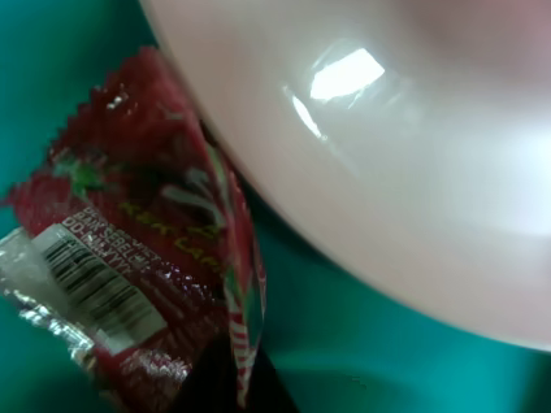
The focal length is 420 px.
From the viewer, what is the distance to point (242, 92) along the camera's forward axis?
0.073m

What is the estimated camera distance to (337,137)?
0.266 feet

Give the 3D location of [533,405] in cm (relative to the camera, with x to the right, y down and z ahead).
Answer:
(6.5, 5.1, 11.2)

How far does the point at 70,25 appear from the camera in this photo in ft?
0.262

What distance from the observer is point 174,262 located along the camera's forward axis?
88 millimetres

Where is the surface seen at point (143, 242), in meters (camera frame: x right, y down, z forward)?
(-0.028, 0.008, 0.088)

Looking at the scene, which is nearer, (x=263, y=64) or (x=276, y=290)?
(x=263, y=64)

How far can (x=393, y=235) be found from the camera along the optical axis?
3.27 inches

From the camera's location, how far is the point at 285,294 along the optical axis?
9.8 centimetres

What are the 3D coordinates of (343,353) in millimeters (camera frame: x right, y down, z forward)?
(16, 36, 104)

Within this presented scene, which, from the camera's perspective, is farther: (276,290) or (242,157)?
(276,290)

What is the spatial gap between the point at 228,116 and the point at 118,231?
0.037 metres

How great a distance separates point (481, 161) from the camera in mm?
87

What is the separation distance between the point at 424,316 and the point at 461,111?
4.8cm

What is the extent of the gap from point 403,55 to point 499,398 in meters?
0.088

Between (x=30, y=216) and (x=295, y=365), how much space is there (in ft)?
0.231

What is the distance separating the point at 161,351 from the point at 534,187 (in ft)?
0.280

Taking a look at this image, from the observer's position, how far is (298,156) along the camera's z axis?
7.7cm

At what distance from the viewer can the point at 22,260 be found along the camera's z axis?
0.291 ft

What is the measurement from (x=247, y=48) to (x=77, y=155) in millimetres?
41
